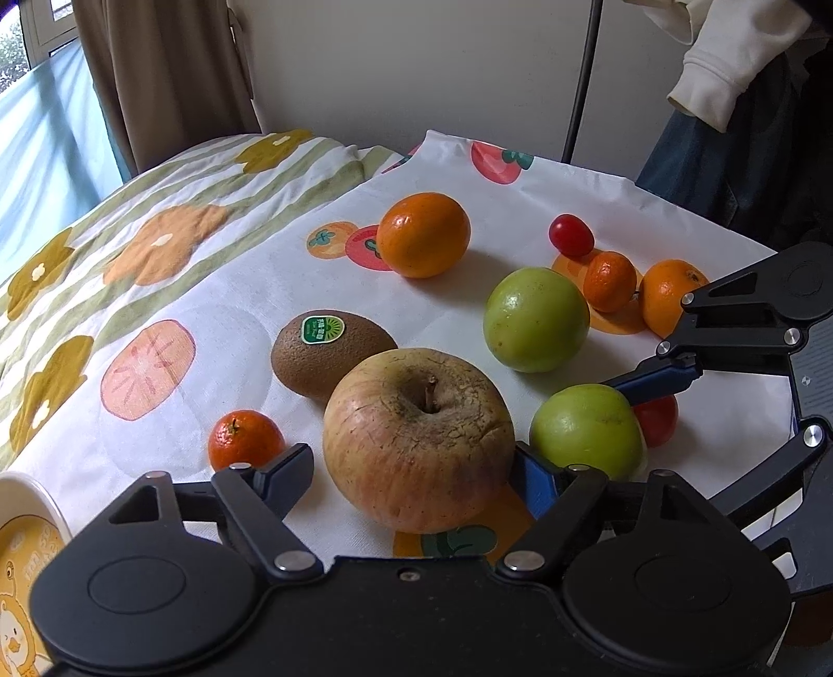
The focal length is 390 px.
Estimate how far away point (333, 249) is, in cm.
28.2
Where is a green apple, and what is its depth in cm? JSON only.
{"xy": [536, 321], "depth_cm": 17.7}
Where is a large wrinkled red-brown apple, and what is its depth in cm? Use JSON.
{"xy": [417, 428], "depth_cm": 12.2}
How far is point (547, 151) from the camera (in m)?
0.71
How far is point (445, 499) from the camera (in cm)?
11.7
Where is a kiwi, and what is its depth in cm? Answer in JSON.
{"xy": [319, 346], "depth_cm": 17.8}
